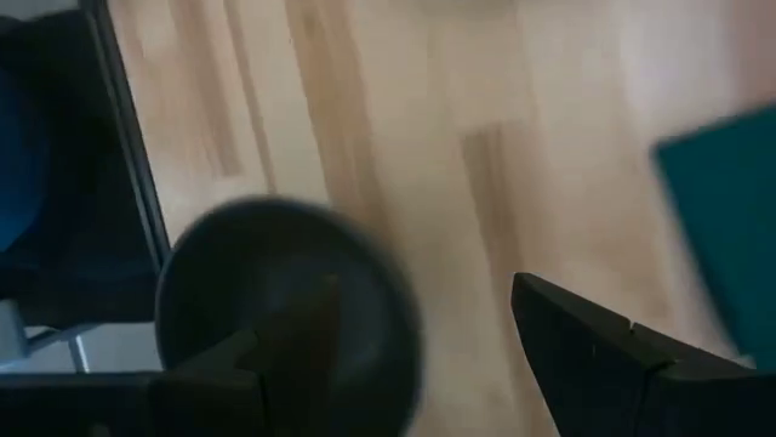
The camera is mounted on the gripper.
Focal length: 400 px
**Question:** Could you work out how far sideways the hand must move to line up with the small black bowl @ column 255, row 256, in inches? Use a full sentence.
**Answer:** The horizontal offset in the image from the tool tip to the small black bowl @ column 255, row 256 is 4.0in left.

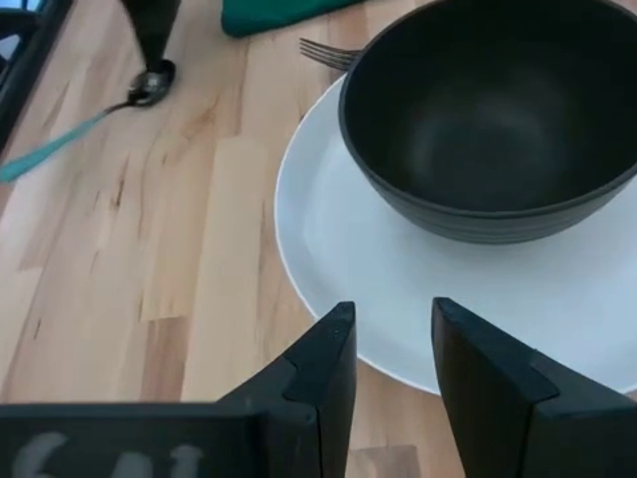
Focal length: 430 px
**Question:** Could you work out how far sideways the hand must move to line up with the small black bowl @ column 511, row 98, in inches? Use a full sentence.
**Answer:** The horizontal offset in the image from the tool tip to the small black bowl @ column 511, row 98 is 3.4in right.

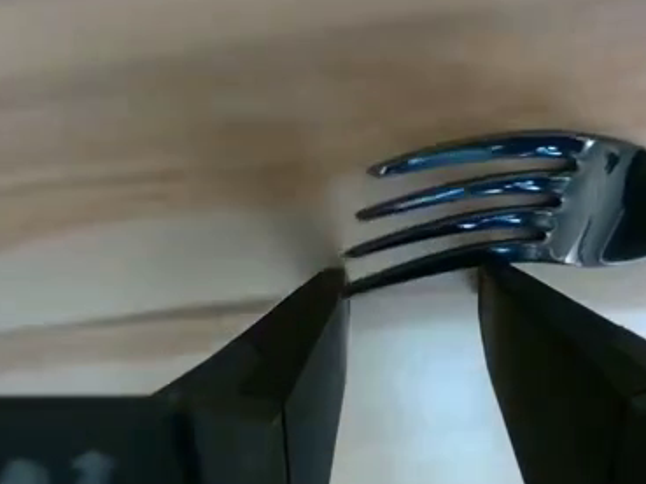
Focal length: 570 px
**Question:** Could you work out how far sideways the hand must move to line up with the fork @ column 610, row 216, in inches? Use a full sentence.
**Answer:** The horizontal offset in the image from the tool tip to the fork @ column 610, row 216 is 1.3in right.

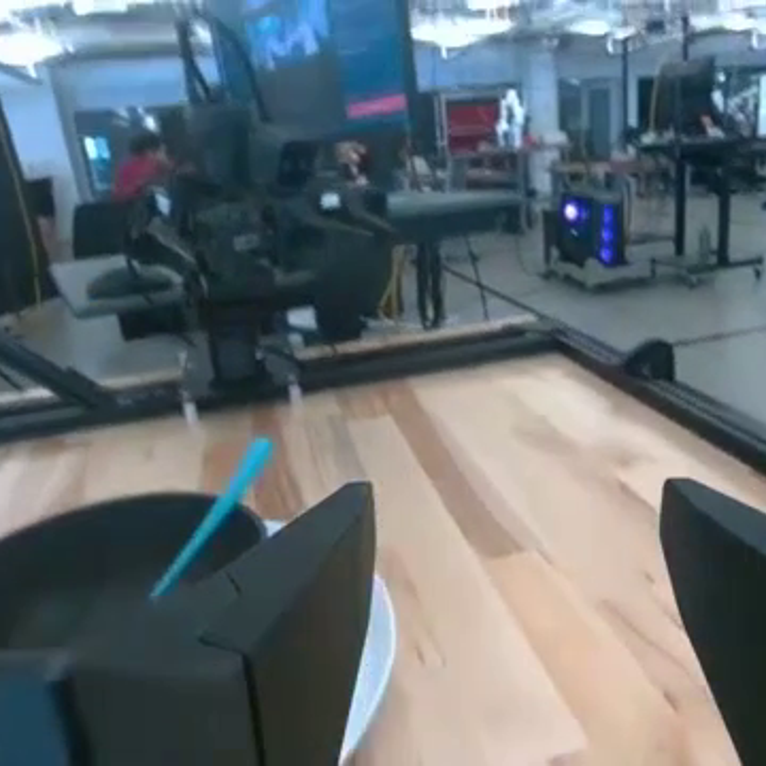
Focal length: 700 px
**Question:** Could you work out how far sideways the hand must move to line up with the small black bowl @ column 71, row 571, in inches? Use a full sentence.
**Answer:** The horizontal offset in the image from the tool tip to the small black bowl @ column 71, row 571 is 8.1in left.

